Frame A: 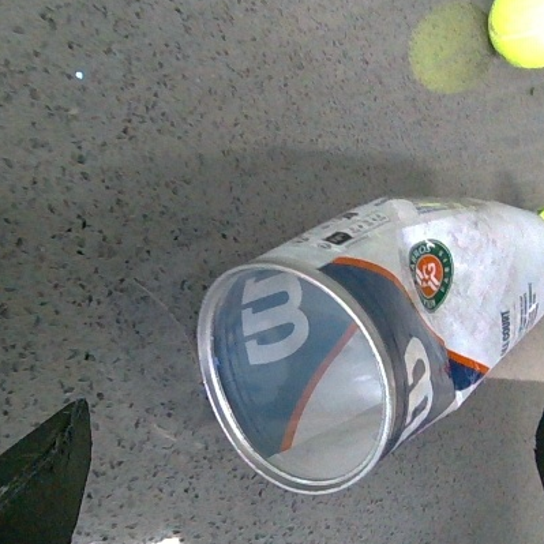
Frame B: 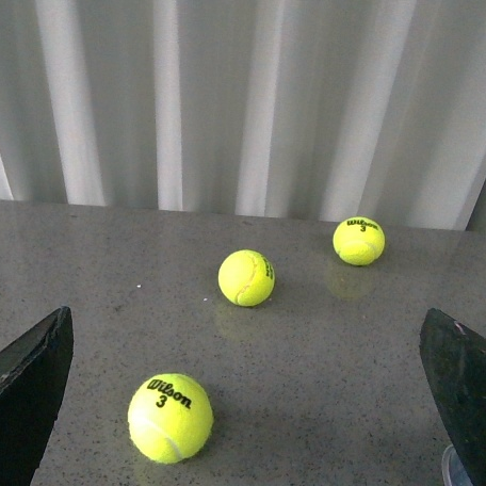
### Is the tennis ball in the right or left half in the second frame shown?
left

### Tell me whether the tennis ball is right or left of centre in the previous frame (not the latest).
right

